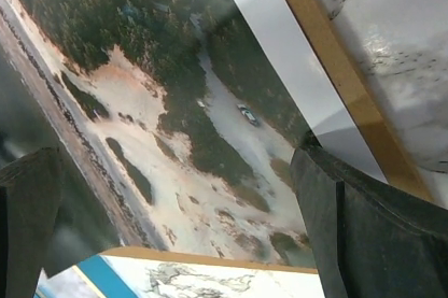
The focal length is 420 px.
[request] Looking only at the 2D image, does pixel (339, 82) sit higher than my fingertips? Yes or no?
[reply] Yes.
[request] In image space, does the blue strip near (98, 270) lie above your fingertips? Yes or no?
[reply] No.
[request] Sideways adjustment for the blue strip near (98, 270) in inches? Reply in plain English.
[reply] The arm's lateral step to align the jaws with the blue strip near (98, 270) is 3.1 inches to the left.
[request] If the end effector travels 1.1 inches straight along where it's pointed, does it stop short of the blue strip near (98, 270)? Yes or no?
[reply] yes
